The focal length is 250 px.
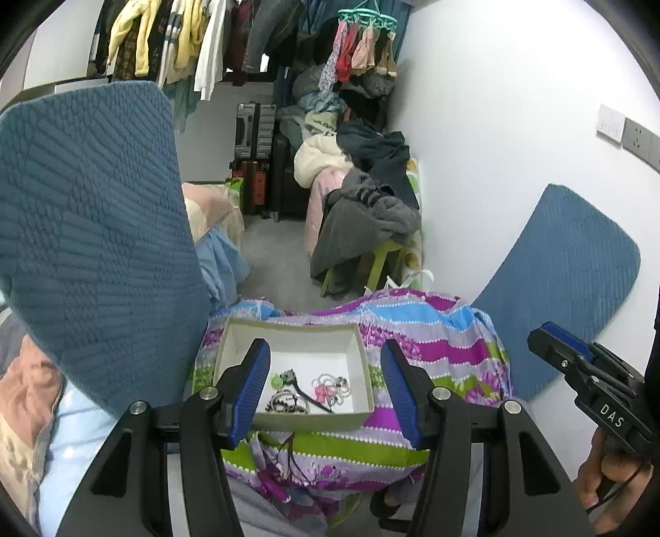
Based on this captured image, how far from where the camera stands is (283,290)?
4.266 feet

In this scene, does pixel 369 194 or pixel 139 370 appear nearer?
pixel 139 370

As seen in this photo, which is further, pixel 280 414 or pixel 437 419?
pixel 280 414

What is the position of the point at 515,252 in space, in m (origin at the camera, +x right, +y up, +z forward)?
(0.520, 0.068, 0.549)

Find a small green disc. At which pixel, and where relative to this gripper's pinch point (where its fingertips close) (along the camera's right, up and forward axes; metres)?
(275, 381), offset (-0.094, -0.168, 0.329)

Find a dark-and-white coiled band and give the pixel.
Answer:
(283, 403)

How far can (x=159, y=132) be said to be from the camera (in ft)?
0.888

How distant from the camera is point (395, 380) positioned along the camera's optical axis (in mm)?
87

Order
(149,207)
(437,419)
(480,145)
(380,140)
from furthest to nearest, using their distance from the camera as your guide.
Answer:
(380,140), (480,145), (149,207), (437,419)

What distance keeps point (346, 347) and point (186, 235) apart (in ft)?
1.271

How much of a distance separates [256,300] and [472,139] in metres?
0.936

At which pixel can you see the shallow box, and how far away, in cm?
(292,331), 46.0 cm

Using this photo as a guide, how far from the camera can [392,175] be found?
3.693 feet

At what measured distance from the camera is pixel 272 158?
1.569 meters

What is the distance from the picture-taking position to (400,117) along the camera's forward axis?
4.348 feet

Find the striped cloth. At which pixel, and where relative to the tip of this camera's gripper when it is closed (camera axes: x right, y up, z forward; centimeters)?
[446,351], offset (30.4, -15.2, 43.4)

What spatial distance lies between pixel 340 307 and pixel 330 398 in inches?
17.27

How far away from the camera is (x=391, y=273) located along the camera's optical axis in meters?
1.232

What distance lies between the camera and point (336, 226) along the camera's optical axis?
3.416 feet

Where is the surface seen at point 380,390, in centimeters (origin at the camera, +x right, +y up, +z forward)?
(11.1, -22.5, 46.3)

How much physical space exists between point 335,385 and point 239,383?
43.3 cm

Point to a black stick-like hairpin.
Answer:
(307, 399)
